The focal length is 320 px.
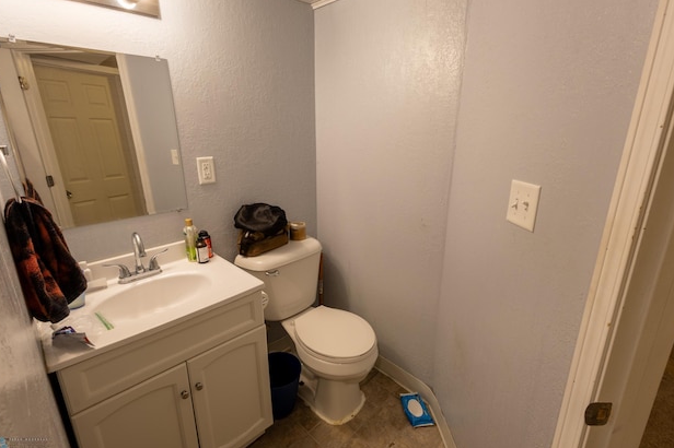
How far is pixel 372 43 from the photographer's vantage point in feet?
4.84

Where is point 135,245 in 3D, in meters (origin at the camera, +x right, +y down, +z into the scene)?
(-0.81, 0.09, 1.26)

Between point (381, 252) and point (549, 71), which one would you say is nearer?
point (549, 71)

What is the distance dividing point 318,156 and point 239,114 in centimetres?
54

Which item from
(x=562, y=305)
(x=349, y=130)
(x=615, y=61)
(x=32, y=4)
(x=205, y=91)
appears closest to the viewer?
(x=615, y=61)

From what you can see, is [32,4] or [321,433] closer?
[32,4]

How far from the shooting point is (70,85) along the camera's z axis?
1086 millimetres

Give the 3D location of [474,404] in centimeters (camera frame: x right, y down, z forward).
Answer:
(49, 65, 114)

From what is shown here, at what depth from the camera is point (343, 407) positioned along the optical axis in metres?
1.57

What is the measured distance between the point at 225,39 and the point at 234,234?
91 centimetres

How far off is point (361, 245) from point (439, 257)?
48 cm

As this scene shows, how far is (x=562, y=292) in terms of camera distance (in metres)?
0.69

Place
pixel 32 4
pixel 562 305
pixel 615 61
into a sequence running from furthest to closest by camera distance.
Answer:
pixel 32 4 > pixel 562 305 > pixel 615 61

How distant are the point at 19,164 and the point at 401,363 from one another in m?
1.87

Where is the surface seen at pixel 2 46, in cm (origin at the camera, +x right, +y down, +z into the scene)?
(-103, -55, 96)

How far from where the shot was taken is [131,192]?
1280 mm

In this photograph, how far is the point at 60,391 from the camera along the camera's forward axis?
0.88 metres

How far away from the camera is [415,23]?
1.30 metres

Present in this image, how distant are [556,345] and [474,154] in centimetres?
64

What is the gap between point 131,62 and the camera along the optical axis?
1190 millimetres

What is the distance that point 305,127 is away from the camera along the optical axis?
1820mm

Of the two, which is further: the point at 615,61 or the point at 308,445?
the point at 308,445

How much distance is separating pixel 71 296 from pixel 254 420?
2.97 ft
